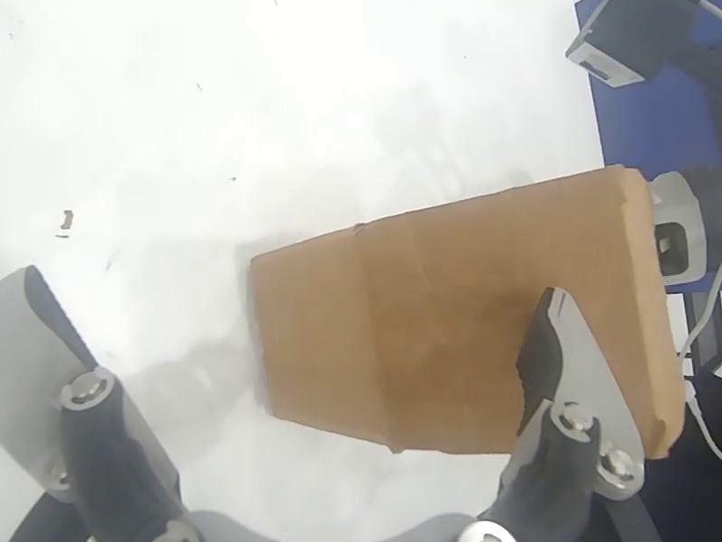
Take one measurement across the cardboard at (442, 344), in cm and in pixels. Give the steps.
Physical size ≈ 15.3 cm
Edge pixels: (266, 375), (666, 306)
Apparent size = √((666 - 266)² + (375 - 306)²) = 406 px
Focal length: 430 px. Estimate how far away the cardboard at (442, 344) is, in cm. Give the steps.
Distance = focal length · physical size / apparent size = 430 · 15.3 / 406 = 16.2 cm
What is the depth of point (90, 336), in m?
0.171
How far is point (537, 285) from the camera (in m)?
0.128
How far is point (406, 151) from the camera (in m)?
0.292
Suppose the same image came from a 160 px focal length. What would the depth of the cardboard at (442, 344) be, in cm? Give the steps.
Distance = focal length · physical size / apparent size = 160 · 15.3 / 406 = 6.0 cm
